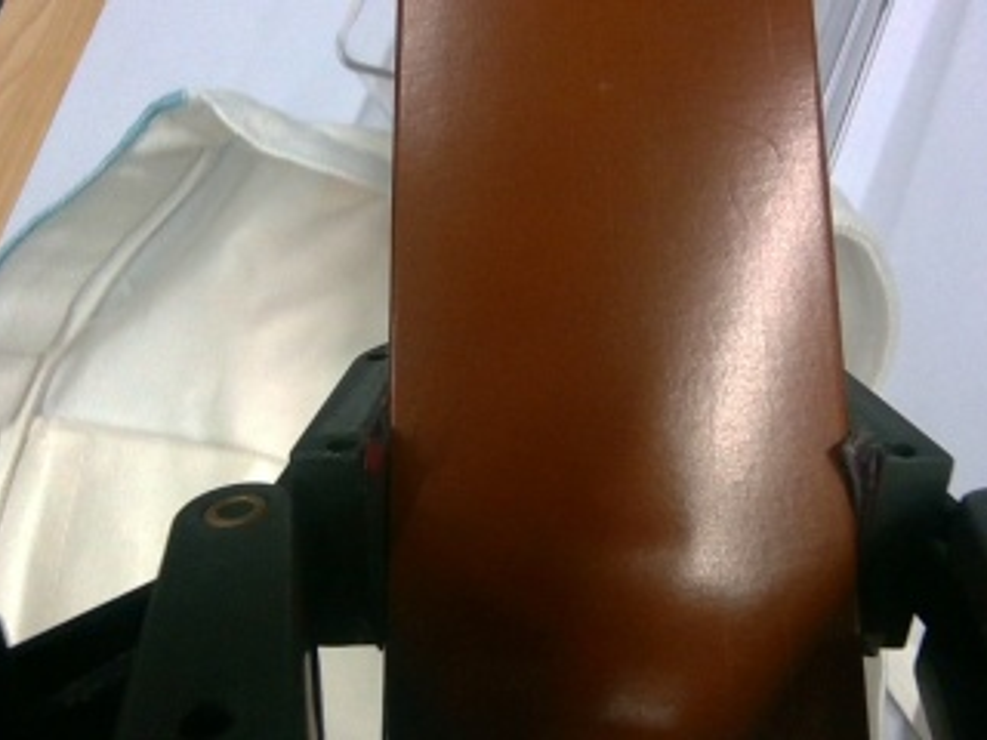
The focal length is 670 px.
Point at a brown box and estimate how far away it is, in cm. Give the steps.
Position in the image: (615, 337)
Edges: (396, 370), (840, 370)
Size in the image = 840 − 396 = 444 px
Actual size ≈ 5.5 cm
Depth = focal length × actual size ÷ size in the image = 670 × 5.5 ÷ 444 = 8.3 cm
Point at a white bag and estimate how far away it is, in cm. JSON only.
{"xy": [137, 371], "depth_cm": 23.8}
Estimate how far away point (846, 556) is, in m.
0.078
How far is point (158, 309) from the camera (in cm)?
23.5
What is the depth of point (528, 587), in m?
0.079
